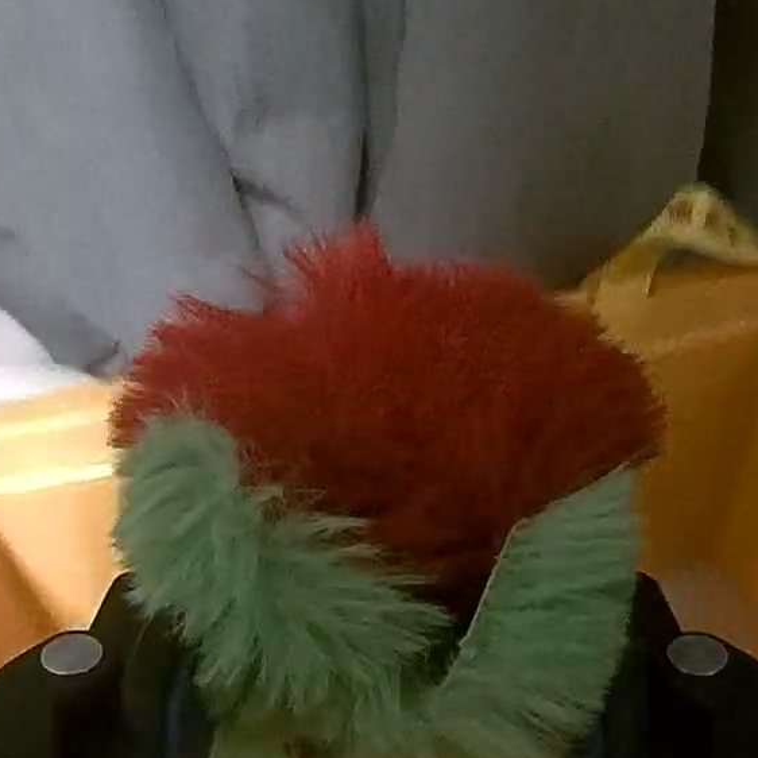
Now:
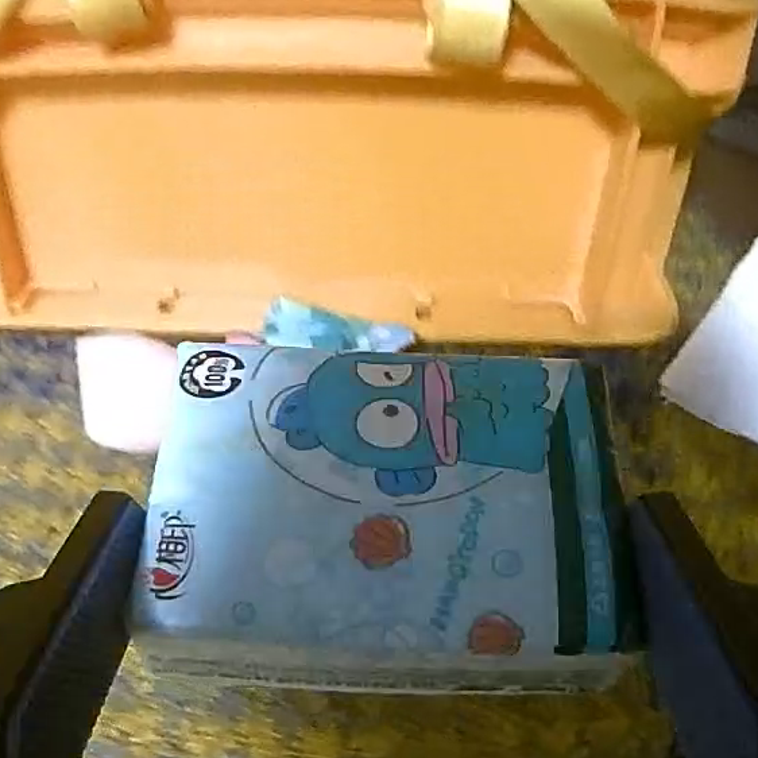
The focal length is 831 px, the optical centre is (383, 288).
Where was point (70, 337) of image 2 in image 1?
out of view
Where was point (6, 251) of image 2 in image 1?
out of view
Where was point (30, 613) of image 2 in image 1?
on the gripper
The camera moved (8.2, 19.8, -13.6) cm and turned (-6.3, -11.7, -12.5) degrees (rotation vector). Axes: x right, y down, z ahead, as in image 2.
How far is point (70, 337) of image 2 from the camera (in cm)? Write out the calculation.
In image 1: out of view, so can't triangulate
Depth ~ 29.9 cm
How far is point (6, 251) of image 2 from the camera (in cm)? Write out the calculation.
In image 1: out of view, so can't triangulate
Depth ~ 27.9 cm
